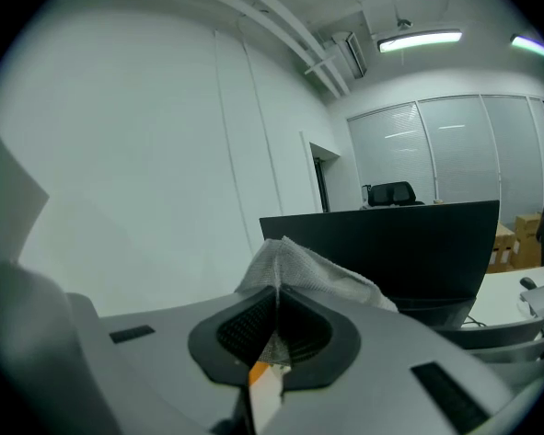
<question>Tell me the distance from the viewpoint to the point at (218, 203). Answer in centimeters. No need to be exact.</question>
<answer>about 66 cm</answer>
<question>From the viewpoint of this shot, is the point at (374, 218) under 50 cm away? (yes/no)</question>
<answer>yes</answer>
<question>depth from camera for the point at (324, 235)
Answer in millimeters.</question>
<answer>about 323 mm</answer>
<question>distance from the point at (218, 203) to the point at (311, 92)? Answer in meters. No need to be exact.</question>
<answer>about 2.27 m</answer>
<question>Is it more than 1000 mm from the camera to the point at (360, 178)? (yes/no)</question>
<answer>yes</answer>
